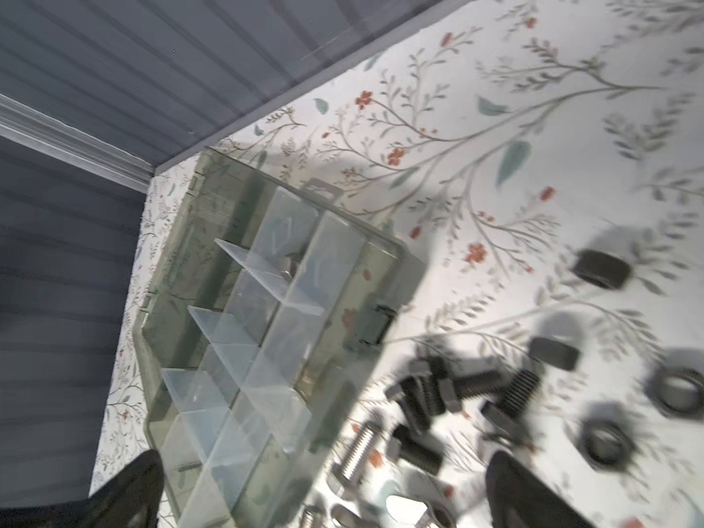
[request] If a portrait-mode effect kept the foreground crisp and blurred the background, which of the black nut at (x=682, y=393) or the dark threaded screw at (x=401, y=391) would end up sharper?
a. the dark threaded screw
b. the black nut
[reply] b
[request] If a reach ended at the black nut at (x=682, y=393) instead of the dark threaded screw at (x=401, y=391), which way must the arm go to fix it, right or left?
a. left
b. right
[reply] a
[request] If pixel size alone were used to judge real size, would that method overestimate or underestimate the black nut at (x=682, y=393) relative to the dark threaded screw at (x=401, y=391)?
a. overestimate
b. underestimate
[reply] a
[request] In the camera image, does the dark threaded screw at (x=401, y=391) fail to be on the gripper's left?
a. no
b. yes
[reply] b
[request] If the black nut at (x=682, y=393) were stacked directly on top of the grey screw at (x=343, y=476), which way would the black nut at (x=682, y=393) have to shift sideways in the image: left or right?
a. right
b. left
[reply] b
